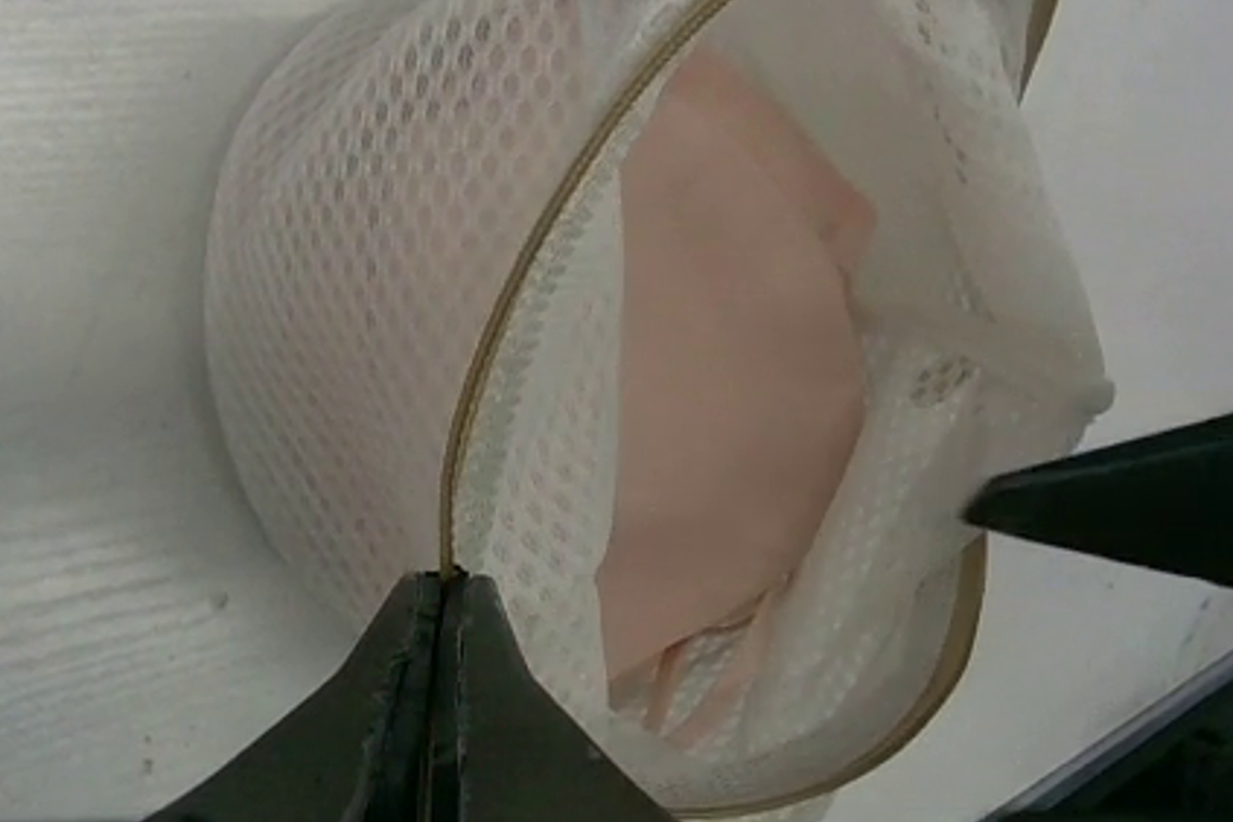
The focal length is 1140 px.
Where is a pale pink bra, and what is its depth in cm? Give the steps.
Position in the image: (744, 222)
Endpoints: (718, 720), (755, 86)
Apparent size = sqrt((755 - 718)**2 + (720 - 86)**2) = 635 px
True size ~ 11.9 cm
Distance from the camera = focal length * true size / apparent size = 1140 * 11.9 / 635 = 21.4 cm
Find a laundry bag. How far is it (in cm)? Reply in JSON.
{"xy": [561, 319], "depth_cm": 15.4}
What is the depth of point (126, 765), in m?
0.231
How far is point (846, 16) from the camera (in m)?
0.193
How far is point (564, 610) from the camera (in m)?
0.167
